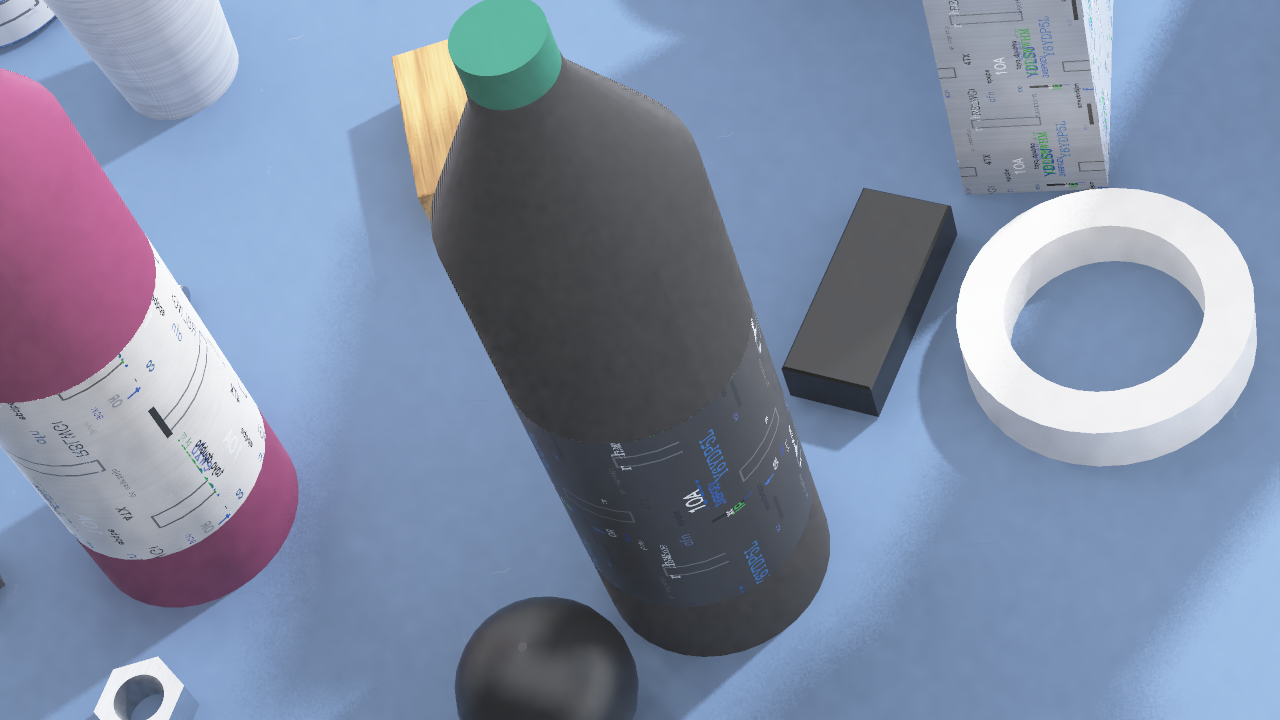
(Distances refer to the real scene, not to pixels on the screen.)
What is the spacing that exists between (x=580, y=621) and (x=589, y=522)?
41 millimetres

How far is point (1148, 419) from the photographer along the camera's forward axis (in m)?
0.989

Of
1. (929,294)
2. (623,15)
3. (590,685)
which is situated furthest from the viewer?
(623,15)

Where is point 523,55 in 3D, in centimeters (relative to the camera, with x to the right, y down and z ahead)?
(-3.3, -8.7, 77.0)

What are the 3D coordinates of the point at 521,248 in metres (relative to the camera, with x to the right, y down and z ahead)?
(-0.036, -0.034, 0.808)

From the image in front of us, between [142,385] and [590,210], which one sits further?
[142,385]

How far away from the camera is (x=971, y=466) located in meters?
1.024

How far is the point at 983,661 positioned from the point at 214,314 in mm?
375

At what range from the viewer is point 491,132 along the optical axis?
79.2 cm

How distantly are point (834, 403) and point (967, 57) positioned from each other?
14.4cm

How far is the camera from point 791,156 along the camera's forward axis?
112.5 centimetres

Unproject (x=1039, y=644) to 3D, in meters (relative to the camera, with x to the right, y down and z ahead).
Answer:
(0.145, 0.103, 0.976)

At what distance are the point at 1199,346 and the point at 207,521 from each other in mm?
382

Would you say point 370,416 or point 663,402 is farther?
point 370,416

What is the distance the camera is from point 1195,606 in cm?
97.0

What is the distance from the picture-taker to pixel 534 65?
0.771 metres

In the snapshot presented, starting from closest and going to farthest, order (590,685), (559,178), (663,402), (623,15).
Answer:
(559,178), (663,402), (590,685), (623,15)

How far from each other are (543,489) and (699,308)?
0.768 feet

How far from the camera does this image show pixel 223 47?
3.960 feet

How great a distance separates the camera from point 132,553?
1.036 m

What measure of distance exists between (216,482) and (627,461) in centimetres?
20.8

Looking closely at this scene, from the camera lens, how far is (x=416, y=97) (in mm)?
1152
